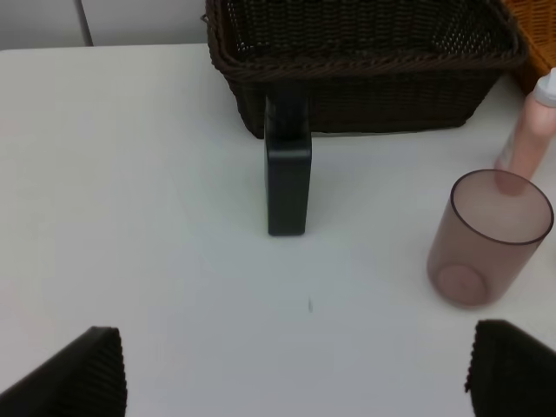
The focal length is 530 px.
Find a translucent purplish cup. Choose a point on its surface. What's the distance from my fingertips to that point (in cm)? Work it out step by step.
Where the fingertips would meet: pixel (297, 340), depth ≈ 12.4 cm
Translucent purplish cup: pixel (491, 239), depth ≈ 35.1 cm
Forward = object depth − fingertip depth = 35.1 − 12.4 = 22.7 cm
Right of the fingertips ≈ 13.4 cm
Down from the fingertips ≈ -1.2 cm
Total distance = √(forward² + right² + down²) = √(22.7² + 13.4² + (-1.2)²) = 26.4 cm
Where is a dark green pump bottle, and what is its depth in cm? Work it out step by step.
Location: (288, 179)
Edges: (266, 162), (311, 162)
Size in pixels = 311 − 266 = 45 px
True size ≈ 3.4 cm
Distance = focal length × true size ÷ size in pixels = 530 × 3.4 ÷ 45 = 40.0 cm
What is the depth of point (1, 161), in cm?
51.0
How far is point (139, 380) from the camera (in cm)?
37.9
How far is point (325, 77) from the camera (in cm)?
46.5
